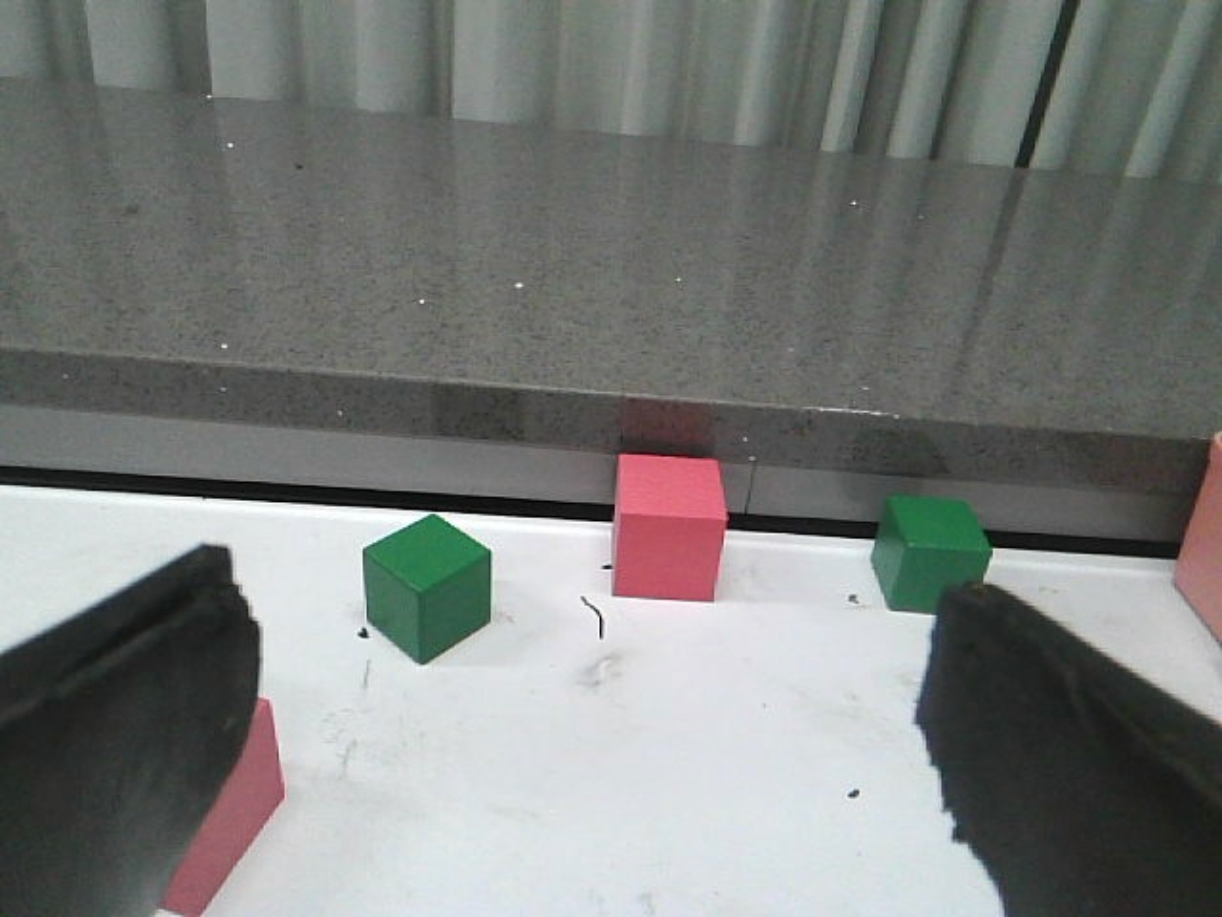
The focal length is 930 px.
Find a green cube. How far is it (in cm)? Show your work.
Location: (928, 553)
Opposite edges: (873, 549), (987, 562)
Span in pixels = √((987 − 873)² + (562 − 549)²) = 115 px
Actual span ≈ 6.5 cm
Distance from the camera = focal length × actual span / span in pixels = 930 × 6.5 / 115 = 52.6 cm
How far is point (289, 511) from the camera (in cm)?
57.8
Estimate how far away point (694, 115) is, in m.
1.118
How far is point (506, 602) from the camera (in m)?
0.522
